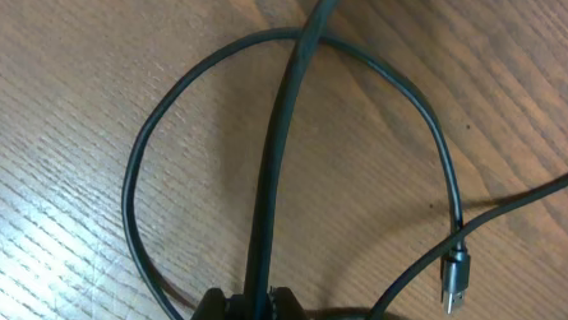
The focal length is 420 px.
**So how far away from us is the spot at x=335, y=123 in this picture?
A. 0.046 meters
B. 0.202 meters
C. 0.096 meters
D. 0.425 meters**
B.

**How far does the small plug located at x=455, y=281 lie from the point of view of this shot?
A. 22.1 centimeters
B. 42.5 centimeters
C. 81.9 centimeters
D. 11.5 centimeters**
A.

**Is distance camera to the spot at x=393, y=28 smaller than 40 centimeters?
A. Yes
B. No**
A.

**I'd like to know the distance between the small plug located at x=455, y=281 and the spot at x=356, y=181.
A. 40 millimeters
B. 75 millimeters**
B.

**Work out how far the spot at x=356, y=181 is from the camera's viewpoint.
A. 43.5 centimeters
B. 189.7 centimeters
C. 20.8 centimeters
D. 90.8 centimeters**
C.

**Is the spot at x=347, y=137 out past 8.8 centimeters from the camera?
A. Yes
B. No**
A.

